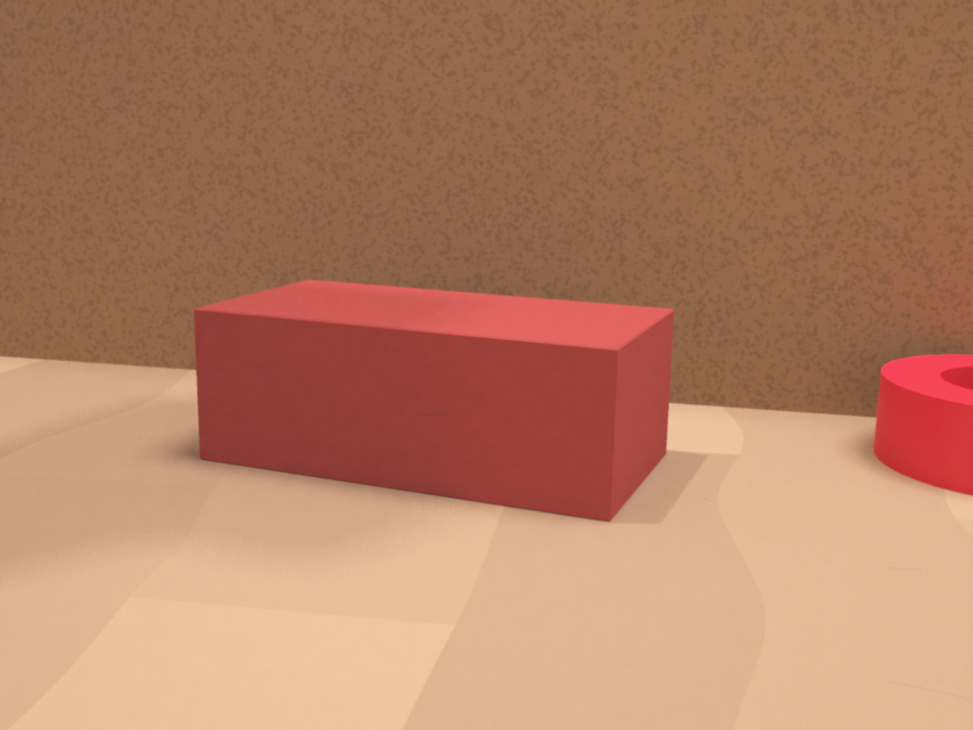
depth to the block @ (439, 392): 22.0 centimeters
pixel (109, 148) depth value: 32.1 centimeters
pixel (708, 397) distance to camera: 29.9 centimeters
